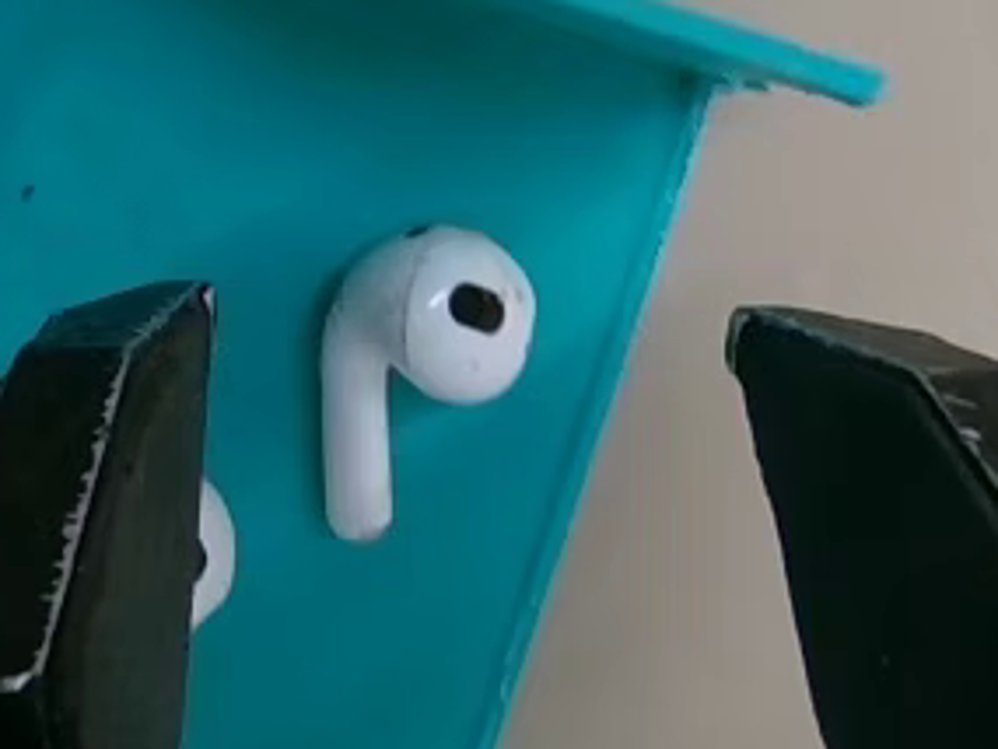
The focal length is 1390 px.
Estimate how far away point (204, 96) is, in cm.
12.3
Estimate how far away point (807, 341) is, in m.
0.095
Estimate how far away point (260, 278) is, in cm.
12.7
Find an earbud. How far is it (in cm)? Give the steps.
Position in the image: (435, 309)
Edge pixels: (324, 453), (499, 248)
Size in pixels = √((499 − 324)² + (453 − 248)²) = 270 px
Actual size ≈ 2.5 cm
Distance from the camera = focal length × actual size / size in pixels = 1390 × 2.5 / 270 = 12.9 cm
